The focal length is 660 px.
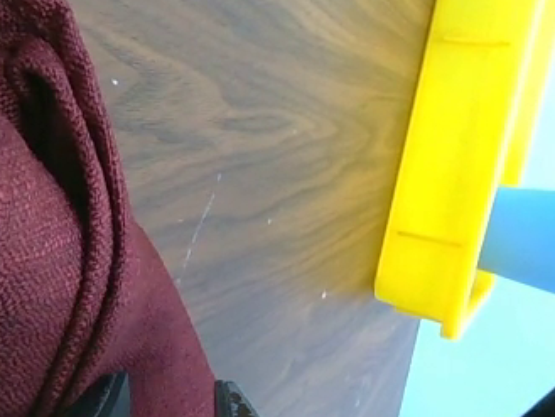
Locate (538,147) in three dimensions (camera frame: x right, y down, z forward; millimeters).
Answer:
(268, -60, 722)

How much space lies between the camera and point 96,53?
153 millimetres

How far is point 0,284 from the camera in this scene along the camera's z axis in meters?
0.094

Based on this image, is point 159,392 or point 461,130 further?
point 461,130

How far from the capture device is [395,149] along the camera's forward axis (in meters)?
0.437

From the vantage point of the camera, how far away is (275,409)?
325mm

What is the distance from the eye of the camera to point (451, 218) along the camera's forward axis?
16.96 inches

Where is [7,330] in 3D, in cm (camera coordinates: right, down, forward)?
(-4.3, 1.9, 9.9)

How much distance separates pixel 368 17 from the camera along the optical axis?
33.0 cm

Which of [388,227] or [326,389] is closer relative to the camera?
[326,389]

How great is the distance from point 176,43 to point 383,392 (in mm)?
493

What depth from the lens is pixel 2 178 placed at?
9.3 cm

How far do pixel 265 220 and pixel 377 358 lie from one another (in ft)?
1.010

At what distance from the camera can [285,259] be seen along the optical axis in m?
0.294

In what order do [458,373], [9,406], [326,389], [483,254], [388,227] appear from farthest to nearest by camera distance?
[458,373] → [483,254] → [388,227] → [326,389] → [9,406]

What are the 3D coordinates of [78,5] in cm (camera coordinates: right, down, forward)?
(-4.4, -4.4, 14.5)

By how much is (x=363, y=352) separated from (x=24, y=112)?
0.407 m

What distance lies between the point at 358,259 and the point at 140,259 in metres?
0.299

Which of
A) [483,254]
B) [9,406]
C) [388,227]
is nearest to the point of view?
[9,406]

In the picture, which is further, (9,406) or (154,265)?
(154,265)

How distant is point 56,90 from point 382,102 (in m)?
0.295

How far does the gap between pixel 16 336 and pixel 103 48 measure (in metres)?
0.079

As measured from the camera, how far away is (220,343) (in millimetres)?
247
